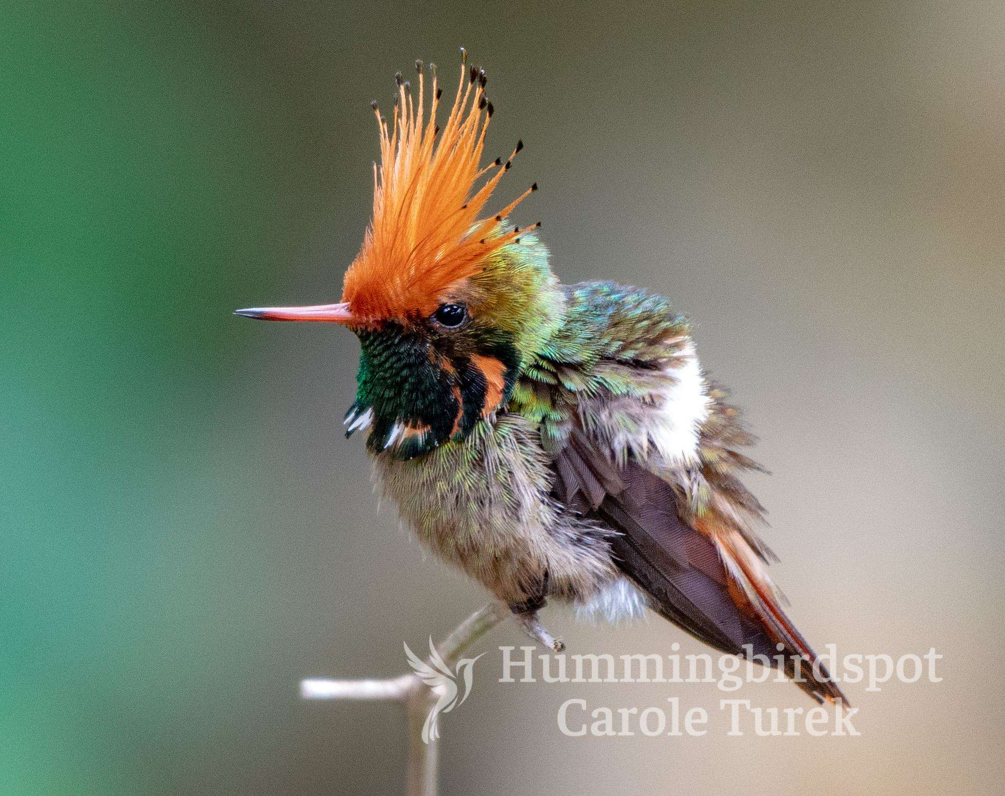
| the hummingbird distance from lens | 0.146m |
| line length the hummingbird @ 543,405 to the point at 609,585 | 0.020m |
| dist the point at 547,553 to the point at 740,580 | 0.020m |
